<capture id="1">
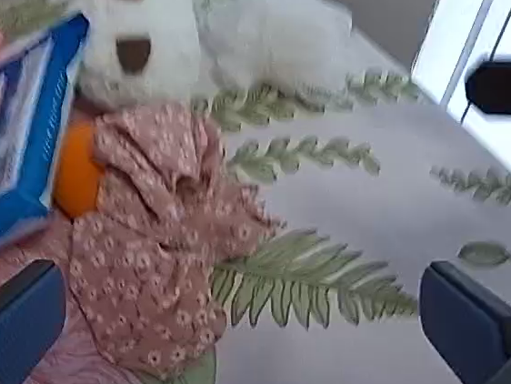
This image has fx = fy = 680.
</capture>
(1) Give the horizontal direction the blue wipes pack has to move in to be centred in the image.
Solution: Right.
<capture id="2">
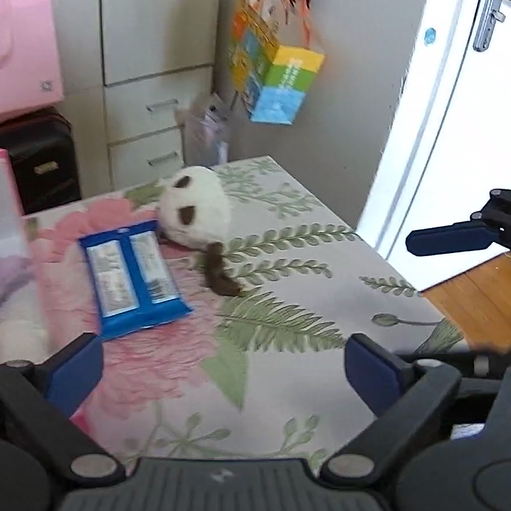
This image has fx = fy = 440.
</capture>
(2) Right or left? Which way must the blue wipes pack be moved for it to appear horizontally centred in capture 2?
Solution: Right.
